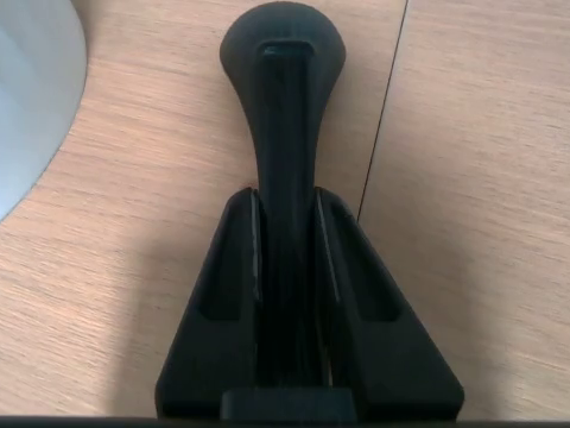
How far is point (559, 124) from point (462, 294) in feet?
0.274

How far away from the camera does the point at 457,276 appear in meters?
0.133

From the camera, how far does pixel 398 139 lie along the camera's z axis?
152 mm

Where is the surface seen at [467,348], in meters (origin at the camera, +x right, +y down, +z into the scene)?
(0.056, 0.042, 0.124)

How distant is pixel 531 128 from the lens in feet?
0.517

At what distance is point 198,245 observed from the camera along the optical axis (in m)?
0.131

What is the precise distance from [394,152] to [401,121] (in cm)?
1.5

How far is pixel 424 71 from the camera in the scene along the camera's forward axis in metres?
0.167

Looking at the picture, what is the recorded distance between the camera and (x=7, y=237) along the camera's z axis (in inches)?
5.15

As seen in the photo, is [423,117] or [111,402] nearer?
[111,402]

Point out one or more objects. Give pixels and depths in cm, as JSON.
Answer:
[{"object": "utensil", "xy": [283, 71], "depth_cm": 12.5}]

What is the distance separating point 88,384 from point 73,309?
2.4cm

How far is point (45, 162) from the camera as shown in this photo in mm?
139

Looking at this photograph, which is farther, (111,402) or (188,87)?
(188,87)

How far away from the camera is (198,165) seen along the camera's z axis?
0.143 m

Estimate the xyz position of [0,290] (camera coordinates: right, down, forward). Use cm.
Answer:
(-9.5, 2.6, 12.2)

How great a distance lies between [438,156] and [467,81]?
0.132 feet

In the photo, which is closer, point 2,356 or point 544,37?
point 2,356
